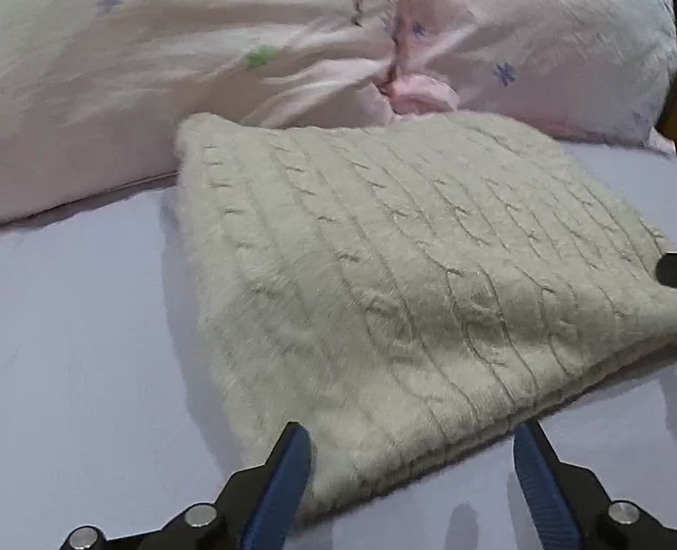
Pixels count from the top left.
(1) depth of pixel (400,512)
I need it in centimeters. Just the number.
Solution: 11.6
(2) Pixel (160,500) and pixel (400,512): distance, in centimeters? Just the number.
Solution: 7.7
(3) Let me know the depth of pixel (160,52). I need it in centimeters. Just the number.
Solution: 23.3
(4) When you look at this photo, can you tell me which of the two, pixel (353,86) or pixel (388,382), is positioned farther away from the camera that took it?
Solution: pixel (353,86)
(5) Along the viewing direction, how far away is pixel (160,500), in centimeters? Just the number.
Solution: 11.4
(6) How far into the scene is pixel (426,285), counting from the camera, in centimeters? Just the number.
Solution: 13.7
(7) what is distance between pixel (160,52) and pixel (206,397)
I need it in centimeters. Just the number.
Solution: 21.6
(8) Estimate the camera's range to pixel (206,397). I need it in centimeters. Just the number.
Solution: 14.7
